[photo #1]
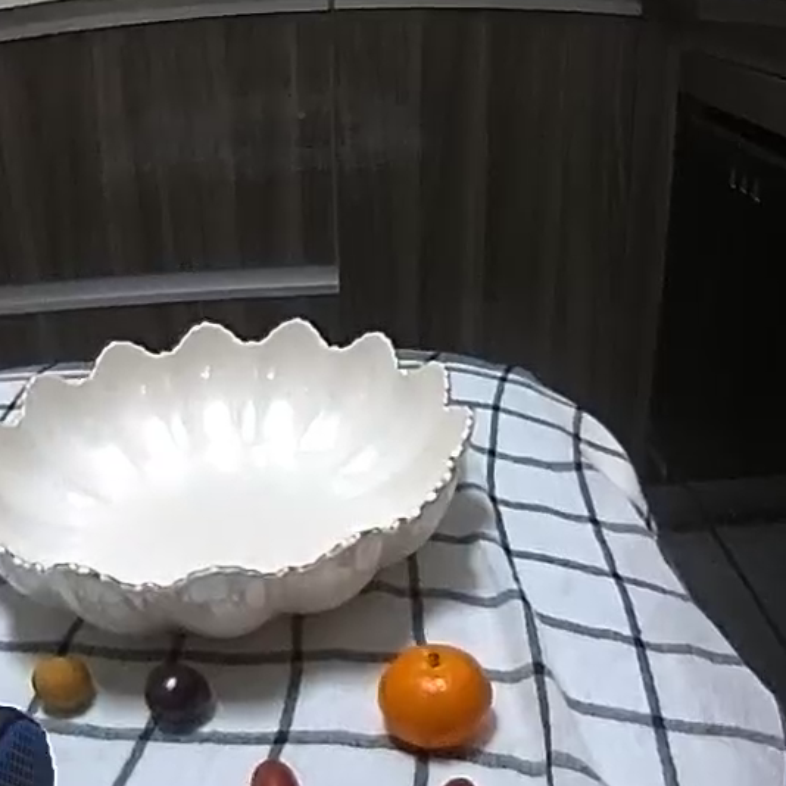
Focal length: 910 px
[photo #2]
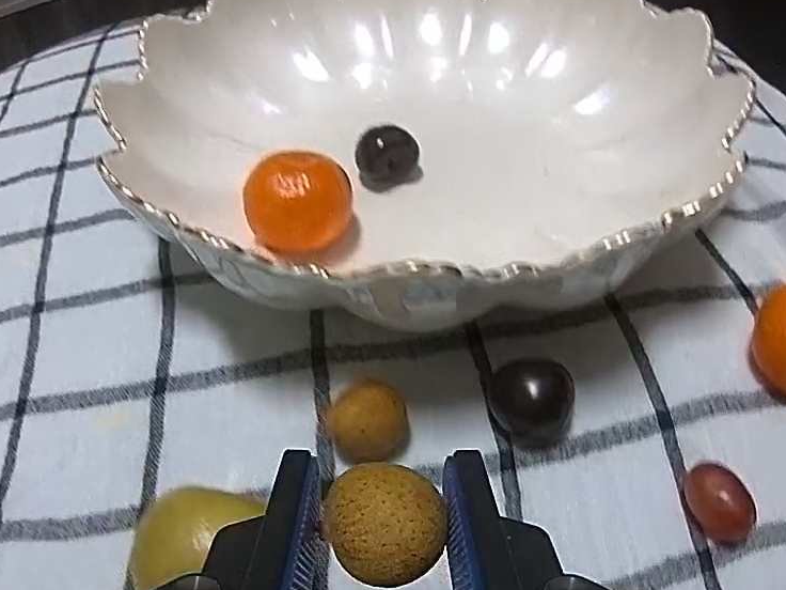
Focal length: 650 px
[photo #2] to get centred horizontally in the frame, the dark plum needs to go left.
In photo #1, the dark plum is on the left.
